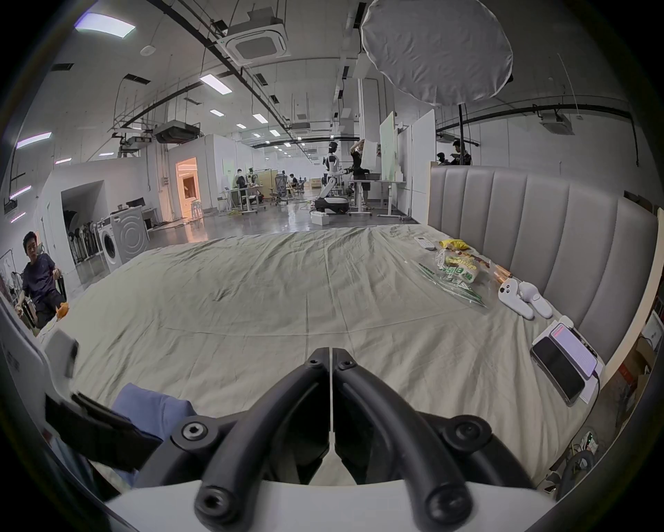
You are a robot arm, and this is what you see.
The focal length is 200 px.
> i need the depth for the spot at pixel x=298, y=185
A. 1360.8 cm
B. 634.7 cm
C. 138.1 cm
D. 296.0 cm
B
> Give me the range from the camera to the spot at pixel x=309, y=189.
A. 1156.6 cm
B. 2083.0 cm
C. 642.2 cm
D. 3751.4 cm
C
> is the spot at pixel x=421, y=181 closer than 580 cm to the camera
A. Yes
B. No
A
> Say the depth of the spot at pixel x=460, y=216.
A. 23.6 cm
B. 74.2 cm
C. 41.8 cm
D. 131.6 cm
B
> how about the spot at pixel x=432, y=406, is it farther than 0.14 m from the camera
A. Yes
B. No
A
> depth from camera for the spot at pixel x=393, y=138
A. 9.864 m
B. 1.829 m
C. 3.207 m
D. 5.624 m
C
